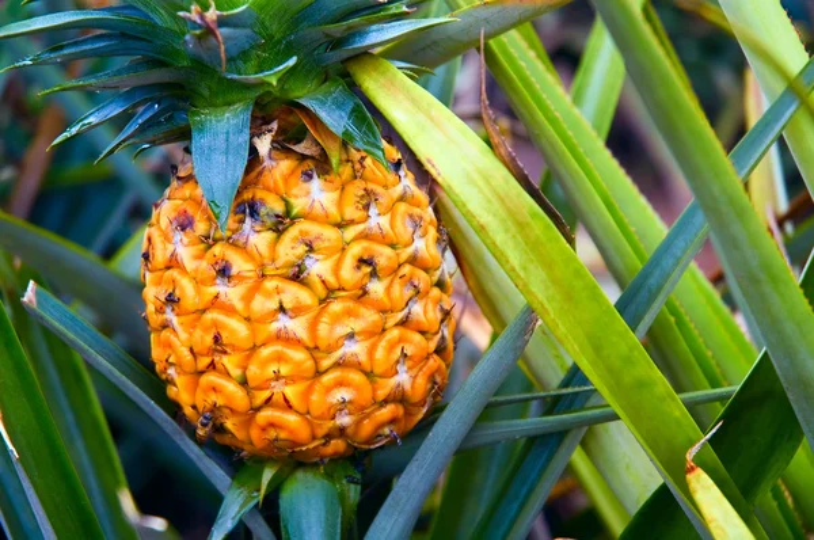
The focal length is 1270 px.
The real width of the pineapple fruit @ <300, 303> is roughly 13 cm.
The true width of the curved leaf @ <220, 153> is 2 cm.
Along the camera's viewing axis, the dark green leaf @ <128, 78> is 49 cm out.
Measured from the camera, the pineapple eye @ <339, 394> is 51 cm away.
Taking depth into account, the pineapple fruit @ <300, 303> and the curved leaf @ <220, 153> are 7 cm apart.
